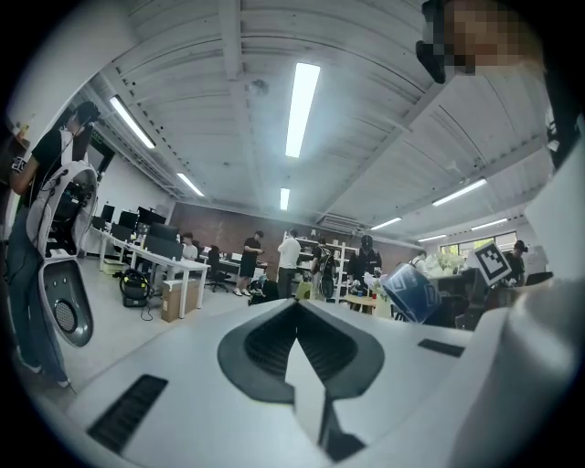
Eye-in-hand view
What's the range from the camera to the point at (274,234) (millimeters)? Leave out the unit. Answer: 4632
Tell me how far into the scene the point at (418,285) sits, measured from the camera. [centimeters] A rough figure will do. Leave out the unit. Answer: 14
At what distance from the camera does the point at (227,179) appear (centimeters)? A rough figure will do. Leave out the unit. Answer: 334
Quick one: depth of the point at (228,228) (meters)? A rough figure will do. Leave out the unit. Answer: 4.40
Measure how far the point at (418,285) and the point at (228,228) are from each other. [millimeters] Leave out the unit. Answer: 4897
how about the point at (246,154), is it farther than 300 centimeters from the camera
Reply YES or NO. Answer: NO
